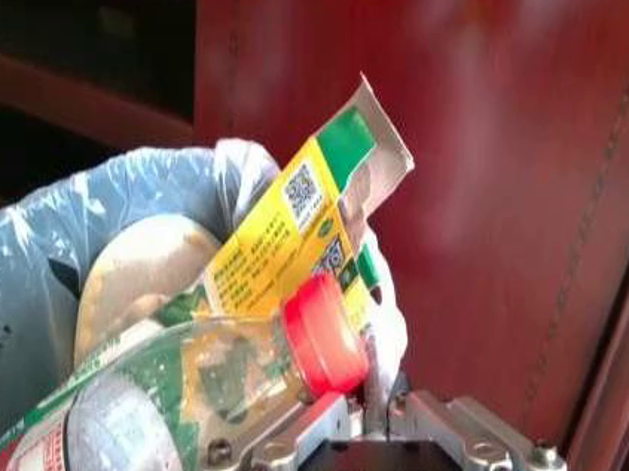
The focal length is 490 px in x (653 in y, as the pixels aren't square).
[request] distance from camera to the green-yellow wrapper at pixel 290,222? No need to be exact.
[reply] It's roughly 9 inches from the lens.
[request] Looking at this photo, what's the depth of the spot at 443,118? No need to be exact.
[reply] It's about 18 inches away.
[request] how far away is the spot at 326,78 from the spot at 443,118
No need to be exact.
[reply] That's roughly 5 inches.
[request] Is the spot at 598,128 or the spot at 292,92 the nearer one?
[reply] It looks like the spot at 598,128 is nearer.
[request] What's the depth of the spot at 513,150 in this frame? No need to be exact.
[reply] The camera is 17 inches from the spot at 513,150.
